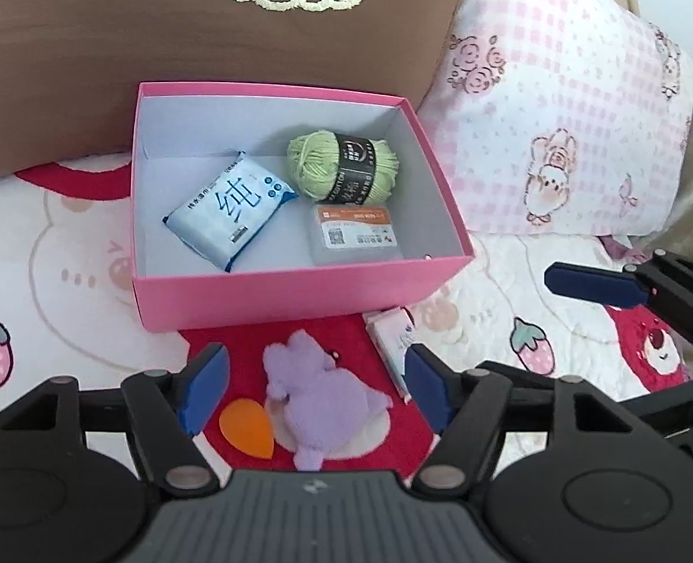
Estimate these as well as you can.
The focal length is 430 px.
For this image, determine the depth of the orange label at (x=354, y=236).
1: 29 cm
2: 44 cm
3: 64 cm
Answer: 2
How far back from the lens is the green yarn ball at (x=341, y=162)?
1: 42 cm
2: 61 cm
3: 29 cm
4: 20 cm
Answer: 1
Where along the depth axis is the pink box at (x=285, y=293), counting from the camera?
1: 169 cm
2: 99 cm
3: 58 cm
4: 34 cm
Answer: 4
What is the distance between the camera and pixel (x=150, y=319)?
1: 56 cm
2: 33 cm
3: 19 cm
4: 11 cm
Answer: 2
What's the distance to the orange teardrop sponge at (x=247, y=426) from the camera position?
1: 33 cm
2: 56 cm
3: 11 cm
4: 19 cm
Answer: 1
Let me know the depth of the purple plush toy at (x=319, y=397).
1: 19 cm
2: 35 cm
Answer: 2
